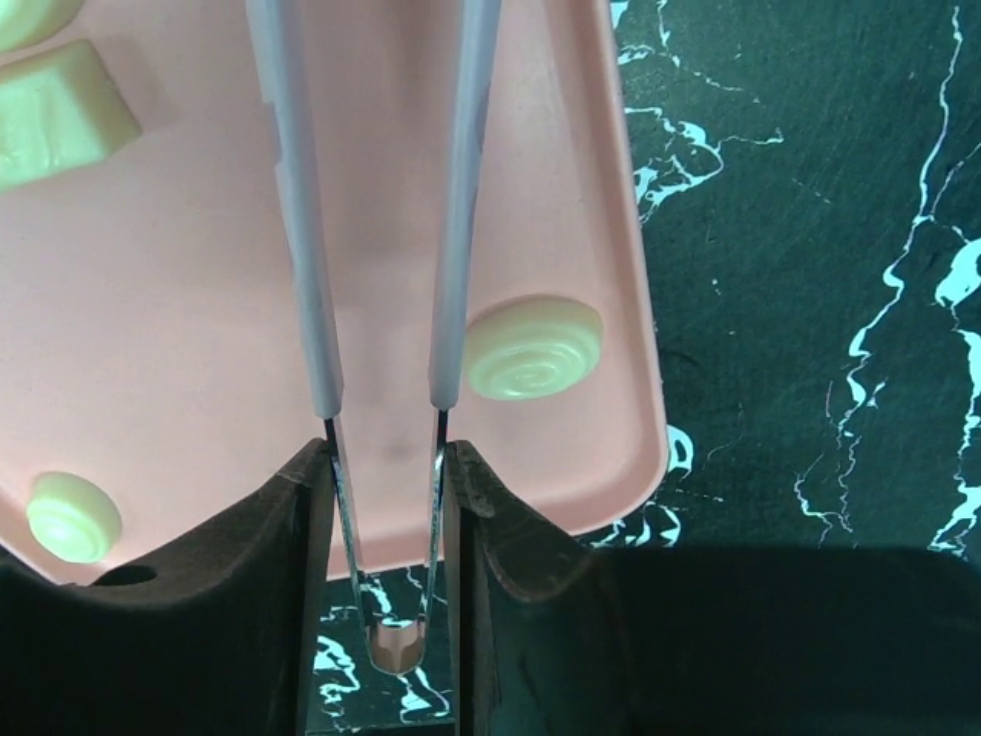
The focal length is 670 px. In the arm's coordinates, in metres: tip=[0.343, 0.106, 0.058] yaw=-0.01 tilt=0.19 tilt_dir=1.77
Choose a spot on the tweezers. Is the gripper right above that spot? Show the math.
Tweezers: at (282, 85)
Where the gripper would land: (396, 341)
Gap right in the picture ≈ -0.022 m
Gap up in the picture ≈ 0.068 m
Picture right, in the arm's axes = (cos(yaw), sin(yaw)) = (cos(-0.01), sin(-0.01)) = (1.000, -0.010)
Picture up, in the arm's axes = (-sin(yaw), cos(yaw)) = (0.010, 1.000)
Move = gap right · picture right + gap up · picture up = -0.022 · (1.000, -0.010) + 0.068 · (0.010, 1.000) = (-0.021, 0.068) m
New position = tip + move = (0.343, 0.106) + (-0.021, 0.068) = (0.322, 0.174) m
Distance to move = √((-0.021)² + 0.068²) = 0.071 m
Lined up (within 0.02 m)? 0.071 ≥ 0.02, so no
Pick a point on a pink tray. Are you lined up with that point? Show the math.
Pink tray: at (48, 328)
Where the gripper would land: (396, 341)
Gap right in the picture ≈ -0.094 m
Gap up in the picture ≈ 0.004 m
Picture right, in the arm's axes = (cos(yaw), sin(yaw)) = (cos(-0.01), sin(-0.01)) = (1.000, -0.010)
Picture up, in the arm's axes = (-sin(yaw), cos(yaw)) = (0.010, 1.000)
Move = gap right · picture right + gap up · picture up = -0.094 · (1.000, -0.010) + 0.004 · (0.010, 1.000) = (-0.094, 0.005) m
New position = tip + move = (0.343, 0.106) + (-0.094, 0.005) = (0.249, 0.111) m
Distance to move = √((-0.094)² + 0.005²) = 0.094 m
Lined up (within 0.02 m)? 0.094 ≥ 0.02, so no
